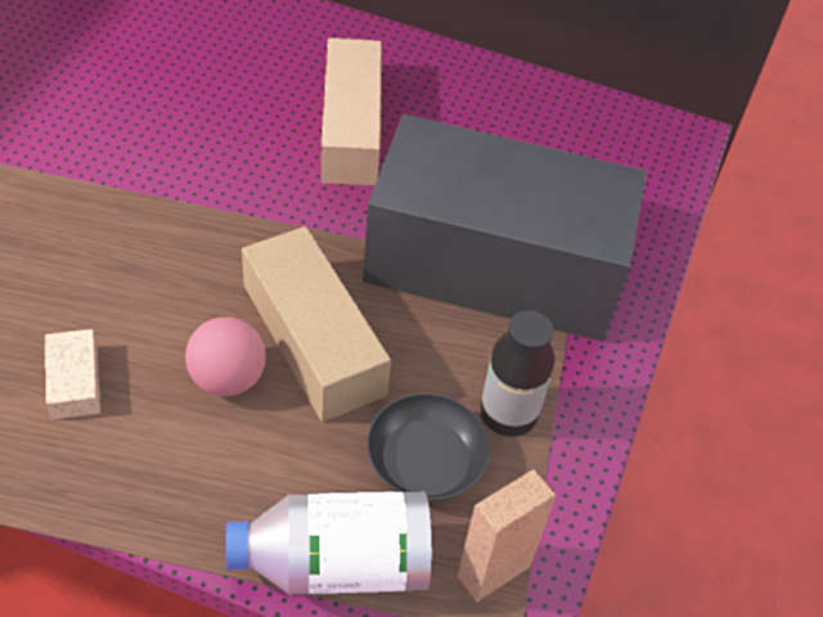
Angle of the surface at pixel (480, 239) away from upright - 0 deg
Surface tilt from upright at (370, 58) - 90 deg
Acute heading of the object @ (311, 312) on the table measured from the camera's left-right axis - 61 deg
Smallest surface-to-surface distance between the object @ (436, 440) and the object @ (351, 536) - 5 mm
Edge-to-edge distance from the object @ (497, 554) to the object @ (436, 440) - 41 mm
